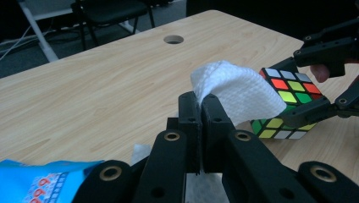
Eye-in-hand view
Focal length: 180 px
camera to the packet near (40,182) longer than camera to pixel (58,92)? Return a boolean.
False
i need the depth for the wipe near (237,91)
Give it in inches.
Its depth is about 4.5 in.
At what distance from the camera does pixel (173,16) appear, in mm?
1973 mm from the camera.
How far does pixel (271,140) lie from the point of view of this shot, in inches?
9.8 in.
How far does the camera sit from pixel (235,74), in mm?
Pixel (235,74) sits about 107 mm away.
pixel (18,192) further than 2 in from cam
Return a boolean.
True
